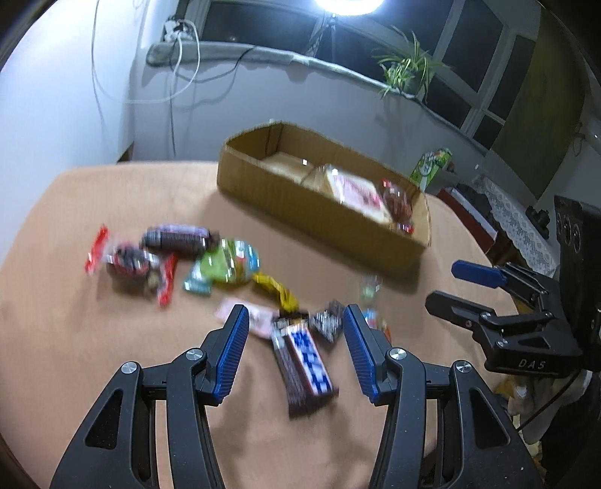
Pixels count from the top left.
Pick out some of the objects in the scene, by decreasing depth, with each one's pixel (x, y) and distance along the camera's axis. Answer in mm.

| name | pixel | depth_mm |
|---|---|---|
| green snack package | [431, 163] | 801 |
| green potted plant | [408, 75] | 512 |
| red clear candy wrapper | [397, 201] | 283 |
| cardboard box | [264, 167] | 219 |
| green snack package | [232, 261] | 191 |
| yellow wrapped candy | [288, 303] | 186 |
| black silver wrapped candy | [328, 322] | 180 |
| red clear candy wrapper | [135, 269] | 150 |

